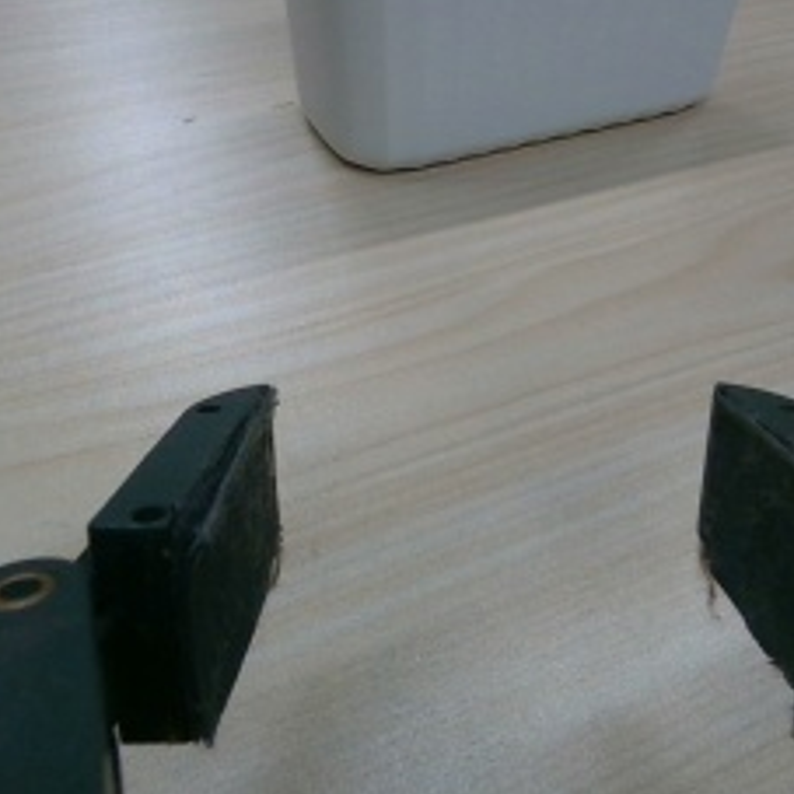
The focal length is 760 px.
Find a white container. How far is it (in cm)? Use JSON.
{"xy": [463, 57], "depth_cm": 21.3}
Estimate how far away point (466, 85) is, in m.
0.220
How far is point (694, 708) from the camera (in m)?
0.118
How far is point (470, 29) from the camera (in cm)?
20.9
